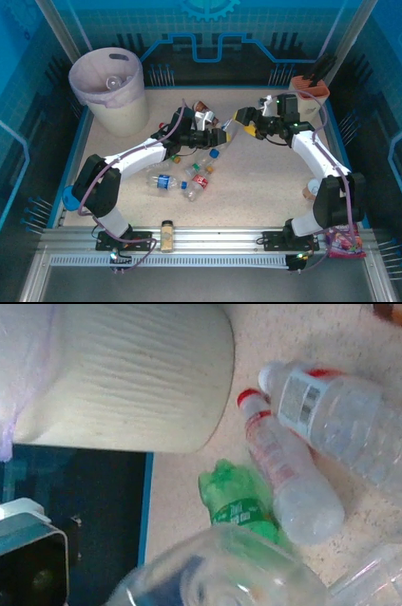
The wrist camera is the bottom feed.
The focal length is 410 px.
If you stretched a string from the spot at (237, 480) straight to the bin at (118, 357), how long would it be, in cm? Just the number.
18.8
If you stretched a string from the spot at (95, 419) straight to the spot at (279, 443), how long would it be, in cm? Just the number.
23.1
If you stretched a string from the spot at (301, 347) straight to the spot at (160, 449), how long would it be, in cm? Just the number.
24.2
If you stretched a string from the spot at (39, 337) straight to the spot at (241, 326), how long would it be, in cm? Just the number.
24.5
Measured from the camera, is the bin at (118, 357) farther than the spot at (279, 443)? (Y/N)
Y
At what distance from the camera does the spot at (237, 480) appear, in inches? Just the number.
17.5
